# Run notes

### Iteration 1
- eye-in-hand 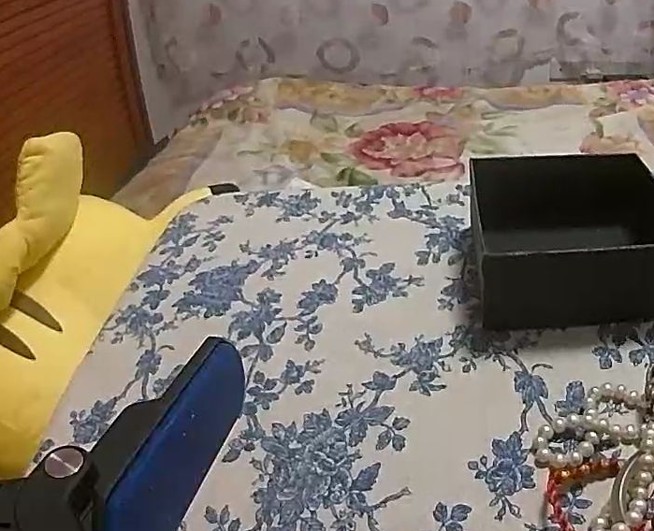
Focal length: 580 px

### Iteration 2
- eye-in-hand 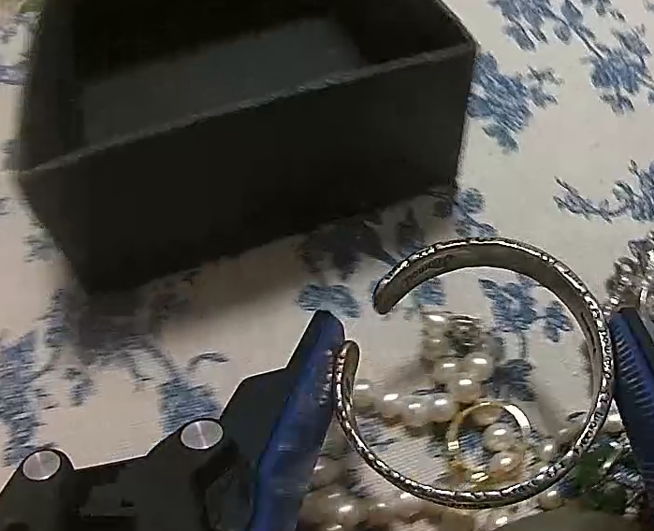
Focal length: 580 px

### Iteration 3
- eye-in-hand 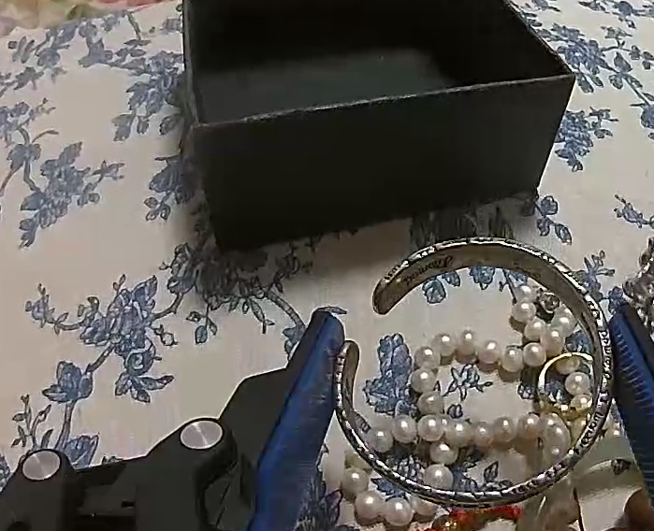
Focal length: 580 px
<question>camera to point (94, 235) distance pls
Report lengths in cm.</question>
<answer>21.0cm.</answer>
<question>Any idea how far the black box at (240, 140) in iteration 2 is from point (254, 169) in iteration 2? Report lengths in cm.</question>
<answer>1.2cm.</answer>
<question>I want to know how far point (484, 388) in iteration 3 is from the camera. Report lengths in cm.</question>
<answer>17.1cm.</answer>
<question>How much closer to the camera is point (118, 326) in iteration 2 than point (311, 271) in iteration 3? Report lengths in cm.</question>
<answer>2.9cm.</answer>
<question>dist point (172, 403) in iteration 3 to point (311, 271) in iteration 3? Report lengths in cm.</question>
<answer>6.6cm.</answer>
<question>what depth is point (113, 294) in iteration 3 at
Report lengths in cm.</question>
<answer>19.4cm.</answer>
